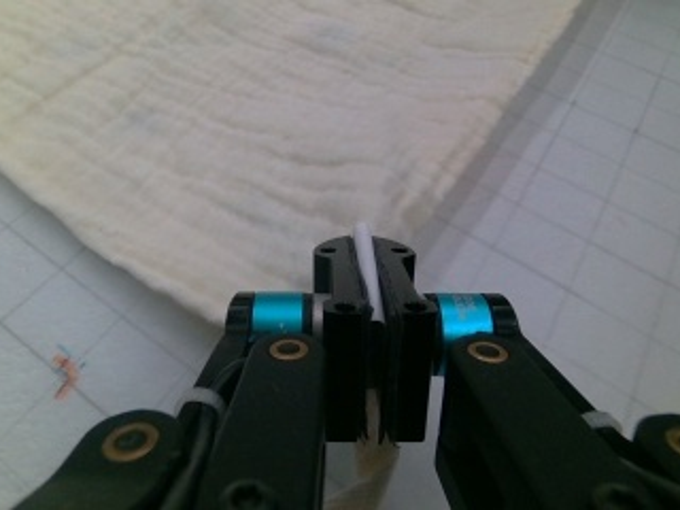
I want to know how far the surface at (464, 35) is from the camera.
19.6 centimeters
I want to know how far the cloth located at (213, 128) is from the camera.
15.6 centimeters
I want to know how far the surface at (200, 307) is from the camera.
12.2 centimeters
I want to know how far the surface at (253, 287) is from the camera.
12.6 centimeters
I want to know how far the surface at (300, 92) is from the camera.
16.9 centimeters
